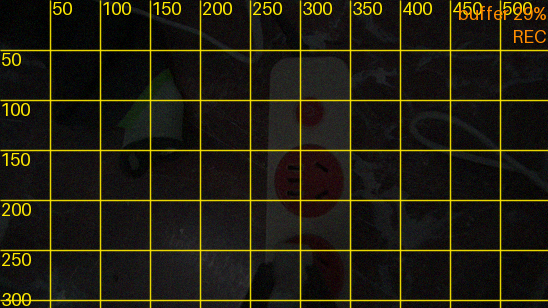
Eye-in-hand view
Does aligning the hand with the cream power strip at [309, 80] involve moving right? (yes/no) Yes.
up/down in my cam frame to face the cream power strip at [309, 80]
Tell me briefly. Looks like up.
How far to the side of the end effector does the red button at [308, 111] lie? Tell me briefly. Should be 1.2 cm to the right.
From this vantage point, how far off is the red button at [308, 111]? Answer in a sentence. I'd say 11.6 cm.
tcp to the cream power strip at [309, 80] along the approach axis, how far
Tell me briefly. About 5.9 cm.
